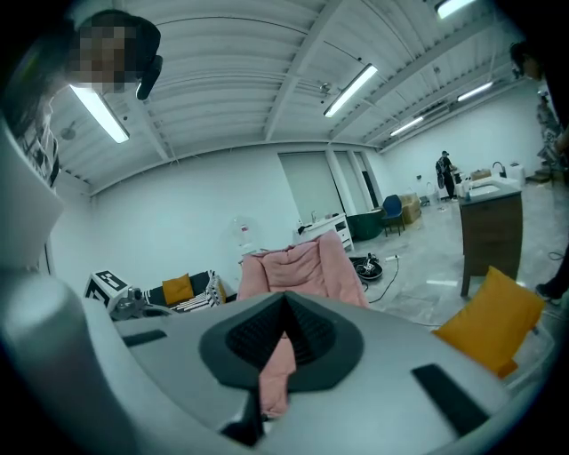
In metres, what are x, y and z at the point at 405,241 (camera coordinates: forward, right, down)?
(1.870, 2.147, 0.300)

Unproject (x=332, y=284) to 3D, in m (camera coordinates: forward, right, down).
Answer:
(0.608, 0.241, 0.301)

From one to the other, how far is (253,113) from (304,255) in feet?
7.812

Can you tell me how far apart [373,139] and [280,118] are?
3392 millimetres

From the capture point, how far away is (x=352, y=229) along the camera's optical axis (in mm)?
3000

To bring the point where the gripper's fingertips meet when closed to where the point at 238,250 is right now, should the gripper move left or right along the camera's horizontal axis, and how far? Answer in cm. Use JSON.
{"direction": "left", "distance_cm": 71.6}

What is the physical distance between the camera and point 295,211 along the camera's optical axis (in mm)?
2667

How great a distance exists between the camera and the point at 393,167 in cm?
399.9

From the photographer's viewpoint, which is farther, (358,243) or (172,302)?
(358,243)

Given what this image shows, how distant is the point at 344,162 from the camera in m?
3.666

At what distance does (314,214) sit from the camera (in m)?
2.747

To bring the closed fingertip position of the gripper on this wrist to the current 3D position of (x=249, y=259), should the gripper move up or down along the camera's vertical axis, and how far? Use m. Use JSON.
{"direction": "down", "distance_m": 0.179}

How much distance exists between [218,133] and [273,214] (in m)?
1.817

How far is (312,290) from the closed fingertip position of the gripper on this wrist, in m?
0.681

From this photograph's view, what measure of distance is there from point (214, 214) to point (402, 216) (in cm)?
382.7

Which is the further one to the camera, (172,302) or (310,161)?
(310,161)

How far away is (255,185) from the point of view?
2.431 meters

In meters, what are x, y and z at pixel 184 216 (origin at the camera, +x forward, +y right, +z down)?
(1.897, -1.648, -0.132)

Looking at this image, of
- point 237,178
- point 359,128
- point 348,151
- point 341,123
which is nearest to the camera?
point 237,178

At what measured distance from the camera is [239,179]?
2.334 meters

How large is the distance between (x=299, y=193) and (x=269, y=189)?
0.722 metres

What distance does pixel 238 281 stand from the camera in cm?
210.2

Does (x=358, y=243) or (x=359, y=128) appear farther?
(x=359, y=128)

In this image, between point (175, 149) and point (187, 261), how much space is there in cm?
195.2

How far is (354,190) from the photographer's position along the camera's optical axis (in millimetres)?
3624

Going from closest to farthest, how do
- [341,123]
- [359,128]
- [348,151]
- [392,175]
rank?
1. [341,123]
2. [359,128]
3. [348,151]
4. [392,175]

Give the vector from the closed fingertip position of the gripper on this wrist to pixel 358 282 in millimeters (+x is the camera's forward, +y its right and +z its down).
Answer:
(397, 325, 195)
